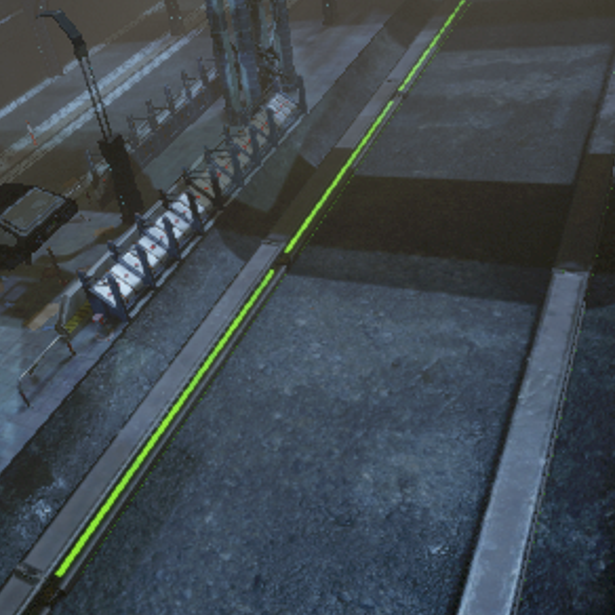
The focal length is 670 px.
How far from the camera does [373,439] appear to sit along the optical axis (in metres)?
13.0

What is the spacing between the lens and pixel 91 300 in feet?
48.9

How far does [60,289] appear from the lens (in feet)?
53.6

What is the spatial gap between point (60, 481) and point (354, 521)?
5.66 meters

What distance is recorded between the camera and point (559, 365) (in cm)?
1307

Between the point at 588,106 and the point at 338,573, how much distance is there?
677 inches

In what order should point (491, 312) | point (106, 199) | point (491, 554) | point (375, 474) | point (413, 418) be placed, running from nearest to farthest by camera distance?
1. point (491, 554)
2. point (375, 474)
3. point (413, 418)
4. point (491, 312)
5. point (106, 199)

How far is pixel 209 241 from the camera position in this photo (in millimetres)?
17651

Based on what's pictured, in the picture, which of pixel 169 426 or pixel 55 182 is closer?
pixel 169 426

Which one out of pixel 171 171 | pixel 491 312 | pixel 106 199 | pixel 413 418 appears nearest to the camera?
pixel 413 418

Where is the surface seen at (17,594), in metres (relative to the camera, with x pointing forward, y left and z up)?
(10.12, 4.73, -4.71)

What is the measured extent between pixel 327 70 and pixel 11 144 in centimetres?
1217

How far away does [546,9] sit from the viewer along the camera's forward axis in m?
29.5

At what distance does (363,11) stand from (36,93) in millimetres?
14529

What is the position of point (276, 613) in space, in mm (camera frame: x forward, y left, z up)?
(10421, 532, -4806)

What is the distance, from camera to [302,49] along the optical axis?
27.5 m

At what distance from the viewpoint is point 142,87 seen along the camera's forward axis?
27219 millimetres

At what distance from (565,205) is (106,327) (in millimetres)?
11743

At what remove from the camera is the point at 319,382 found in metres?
14.4

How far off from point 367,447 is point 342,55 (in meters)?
17.8

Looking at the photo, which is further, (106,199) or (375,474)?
(106,199)

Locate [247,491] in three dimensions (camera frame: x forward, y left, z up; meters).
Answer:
(12.29, 1.17, -3.41)

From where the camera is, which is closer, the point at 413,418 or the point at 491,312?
the point at 413,418
